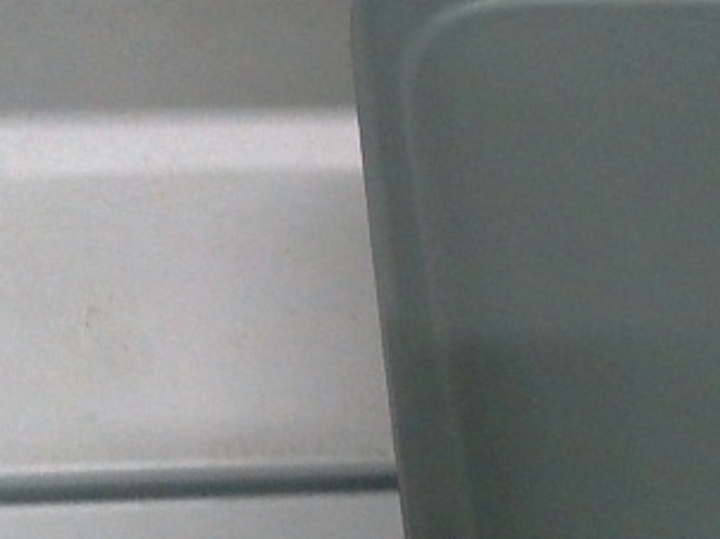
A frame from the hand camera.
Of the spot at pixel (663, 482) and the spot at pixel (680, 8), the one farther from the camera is the spot at pixel (680, 8).
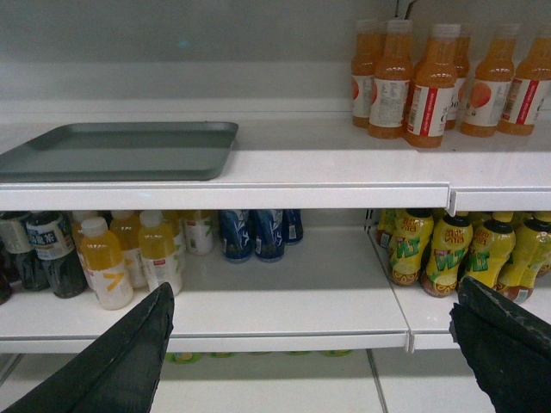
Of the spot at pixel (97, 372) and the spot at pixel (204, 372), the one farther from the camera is the spot at pixel (204, 372).
